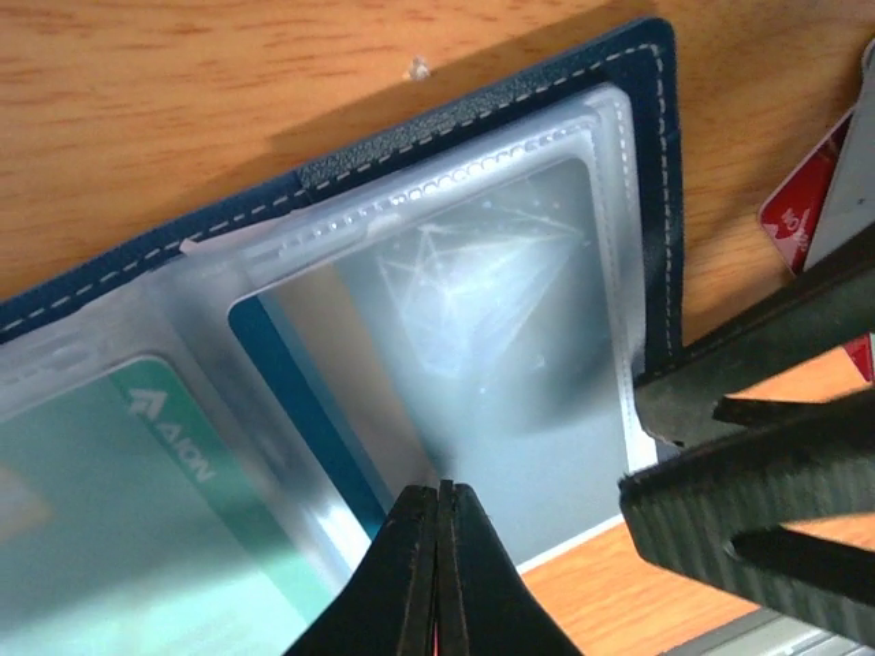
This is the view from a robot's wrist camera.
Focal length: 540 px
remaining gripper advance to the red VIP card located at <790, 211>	1.5 inches
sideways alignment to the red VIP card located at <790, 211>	Right: 2.8 inches
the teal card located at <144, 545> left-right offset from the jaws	Left: 1.8 inches
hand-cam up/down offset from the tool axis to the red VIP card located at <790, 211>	Up: 1.8 inches
